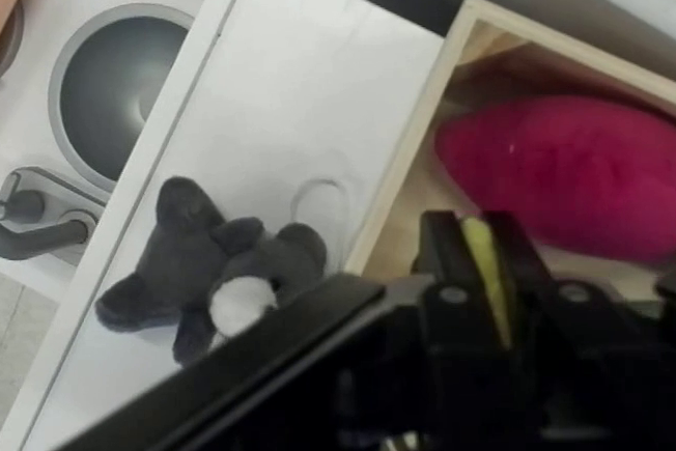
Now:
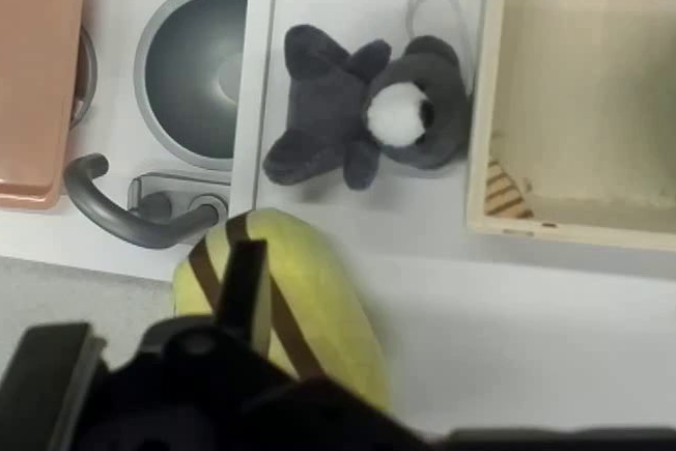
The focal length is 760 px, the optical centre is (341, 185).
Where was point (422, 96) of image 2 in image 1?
[271, 299]
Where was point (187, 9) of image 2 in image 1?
[130, 23]
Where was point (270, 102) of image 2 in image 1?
[134, 225]
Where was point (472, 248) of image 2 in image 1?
hidden
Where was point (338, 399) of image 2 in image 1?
on the gripper
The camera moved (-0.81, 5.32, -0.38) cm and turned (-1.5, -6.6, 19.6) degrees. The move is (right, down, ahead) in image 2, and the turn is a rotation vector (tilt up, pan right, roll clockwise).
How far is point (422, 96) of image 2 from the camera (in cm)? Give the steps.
In image 1: (271, 299)
Lens distortion: small
Without the rotation = (271, 299) rotated by (1.5, 6.6, -19.6) degrees = (396, 281)
Disparity in y = 281 - 96 = 185 px
Pixels from centre = 281 - 185 = 96 px
Depth = (focal length * move down - pixels from centre * move ahead) / disparity = (760 * 5.32 - 96 * (-0.38)) / 185 = (4043.2 - (-36.48)) / 185 = 4079.68 / 185 = 22.1 cm
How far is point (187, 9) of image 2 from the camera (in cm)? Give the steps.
In image 1: (130, 23)
Lens distortion: small
Without the rotation = (130, 23) rotated by (1.5, 6.6, -19.6) degrees = (175, 71)
Disparity in y = 71 - 9 = 62 px
Pixels from centre = 71 - 185 = -114 px
Depth = (focal length * move down - pixels from centre * move ahead) / disparity = (760 * 5.32 - (-114) * (-0.38)) / 62 = (4043.2 - 43.32) / 62 = 3999.88 / 62 = 64.5 cm
